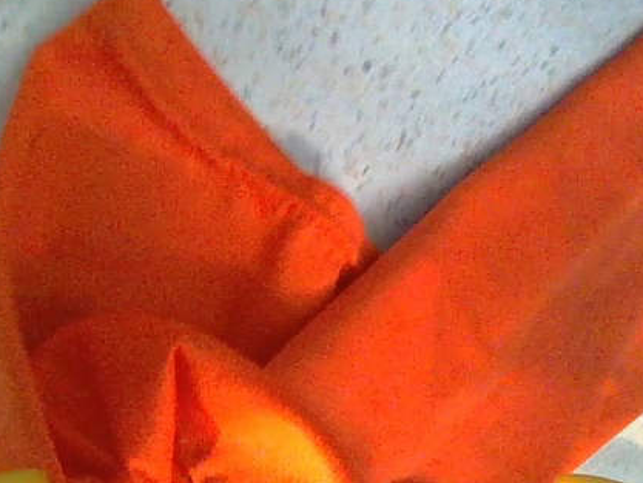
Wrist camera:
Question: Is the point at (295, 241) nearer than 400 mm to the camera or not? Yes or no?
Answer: Yes

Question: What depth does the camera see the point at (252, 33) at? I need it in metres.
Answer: 0.159

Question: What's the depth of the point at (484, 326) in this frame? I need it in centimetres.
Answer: 20.8

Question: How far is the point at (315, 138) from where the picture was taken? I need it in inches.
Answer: 7.0

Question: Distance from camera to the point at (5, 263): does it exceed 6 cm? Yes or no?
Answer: Yes

